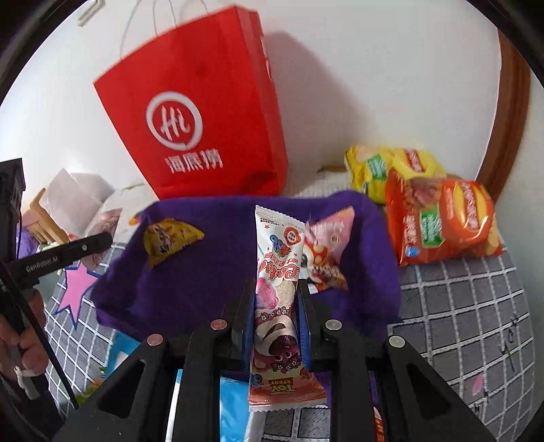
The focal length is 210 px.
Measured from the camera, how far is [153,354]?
0.06 metres

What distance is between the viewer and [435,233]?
0.597ft

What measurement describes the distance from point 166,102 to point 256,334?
0.831 ft

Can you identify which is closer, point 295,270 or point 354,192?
point 295,270

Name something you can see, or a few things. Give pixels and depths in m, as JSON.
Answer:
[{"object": "pink candy", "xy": [327, 252], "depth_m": 0.181}, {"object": "yellow candy", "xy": [170, 238], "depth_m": 0.249}, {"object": "red paper bag", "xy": [197, 111], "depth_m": 0.198}]

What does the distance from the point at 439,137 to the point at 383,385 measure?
0.43 meters

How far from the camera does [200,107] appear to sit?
0.20 m

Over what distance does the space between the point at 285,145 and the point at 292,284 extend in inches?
11.94

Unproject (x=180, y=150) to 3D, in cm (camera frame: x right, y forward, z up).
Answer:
(-13.0, 24.6, 10.9)

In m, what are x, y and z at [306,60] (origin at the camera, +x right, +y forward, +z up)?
(0.045, 0.233, 0.256)

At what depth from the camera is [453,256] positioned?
0.18 meters

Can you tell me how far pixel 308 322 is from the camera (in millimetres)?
80

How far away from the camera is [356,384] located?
0.05m

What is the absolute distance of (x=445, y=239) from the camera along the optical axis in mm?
178

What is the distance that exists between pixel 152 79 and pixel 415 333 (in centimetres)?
39.4

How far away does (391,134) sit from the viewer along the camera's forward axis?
305 mm

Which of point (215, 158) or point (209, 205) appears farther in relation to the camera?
point (209, 205)

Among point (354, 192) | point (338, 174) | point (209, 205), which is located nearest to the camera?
point (354, 192)
